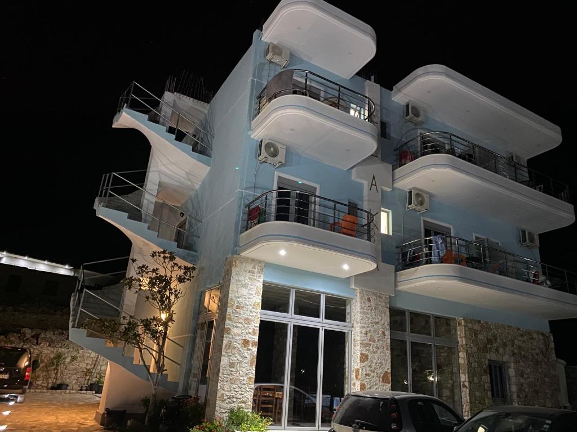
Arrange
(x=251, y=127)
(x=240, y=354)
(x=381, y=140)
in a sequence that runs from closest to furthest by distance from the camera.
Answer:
1. (x=240, y=354)
2. (x=251, y=127)
3. (x=381, y=140)

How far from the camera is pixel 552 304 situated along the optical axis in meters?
13.1

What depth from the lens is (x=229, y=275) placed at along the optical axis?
9773 mm

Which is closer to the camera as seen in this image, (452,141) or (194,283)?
(194,283)

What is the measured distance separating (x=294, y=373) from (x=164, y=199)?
338 inches

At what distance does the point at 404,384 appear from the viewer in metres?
11.5

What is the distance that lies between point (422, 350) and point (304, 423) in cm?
427

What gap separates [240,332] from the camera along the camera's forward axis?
9398 mm

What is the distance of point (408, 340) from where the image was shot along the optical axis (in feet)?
39.3

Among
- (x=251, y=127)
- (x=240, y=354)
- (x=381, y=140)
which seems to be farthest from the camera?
(x=381, y=140)

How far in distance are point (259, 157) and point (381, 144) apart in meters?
4.54

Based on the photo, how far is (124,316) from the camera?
1316 centimetres

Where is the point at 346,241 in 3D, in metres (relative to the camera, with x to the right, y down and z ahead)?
(1.33, 0.59, 9.94)

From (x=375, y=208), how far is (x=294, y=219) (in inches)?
108

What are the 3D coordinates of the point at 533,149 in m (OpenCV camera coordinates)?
(9.31, -2.52, 16.34)

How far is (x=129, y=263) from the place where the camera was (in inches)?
549

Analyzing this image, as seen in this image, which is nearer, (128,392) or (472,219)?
(128,392)

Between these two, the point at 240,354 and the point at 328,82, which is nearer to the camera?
the point at 240,354

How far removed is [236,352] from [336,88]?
8172 millimetres

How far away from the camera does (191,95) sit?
16109mm

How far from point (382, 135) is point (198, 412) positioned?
374 inches

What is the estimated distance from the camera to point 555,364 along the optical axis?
1455cm

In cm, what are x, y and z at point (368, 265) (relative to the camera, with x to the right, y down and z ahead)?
(193, 119, 1036)
